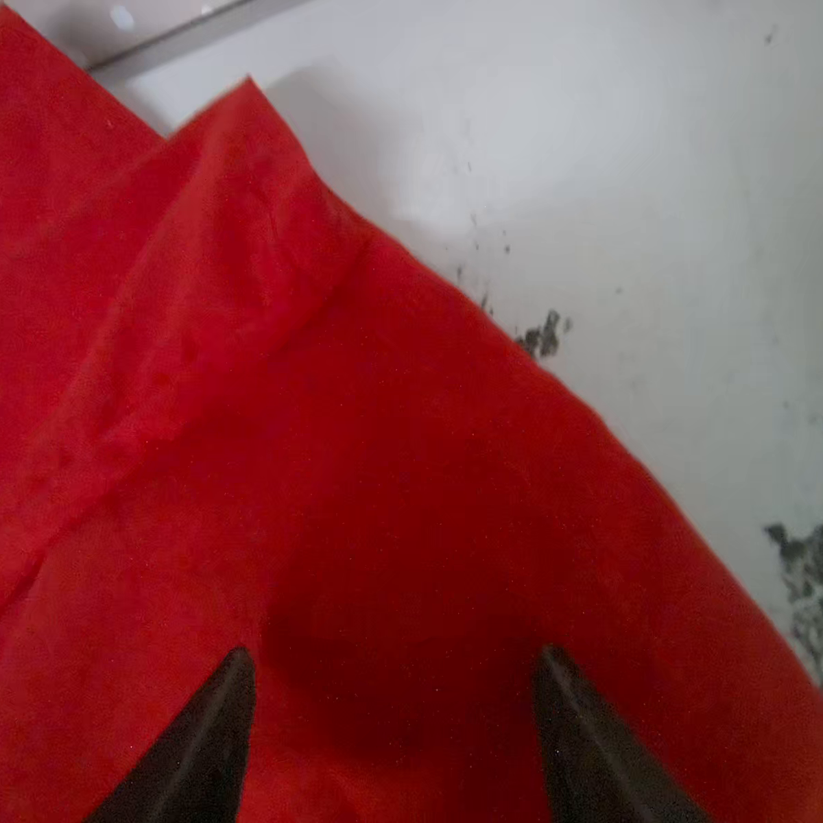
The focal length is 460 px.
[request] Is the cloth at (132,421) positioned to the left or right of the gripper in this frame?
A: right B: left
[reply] B
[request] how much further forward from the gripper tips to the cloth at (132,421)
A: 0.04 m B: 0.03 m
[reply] A
